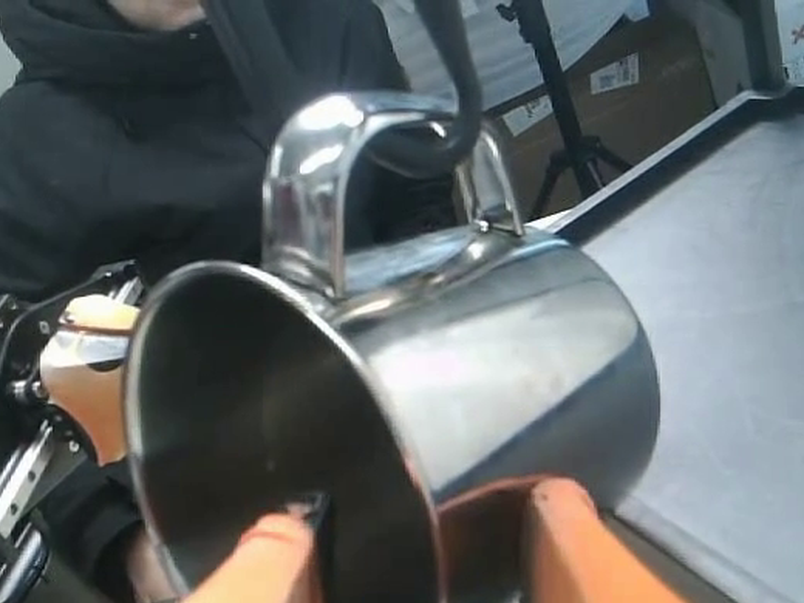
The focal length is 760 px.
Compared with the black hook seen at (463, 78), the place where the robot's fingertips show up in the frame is lower.
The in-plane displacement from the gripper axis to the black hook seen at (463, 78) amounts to 0.005m to the right and 0.068m up.
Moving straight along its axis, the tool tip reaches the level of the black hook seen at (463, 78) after 0.027m.
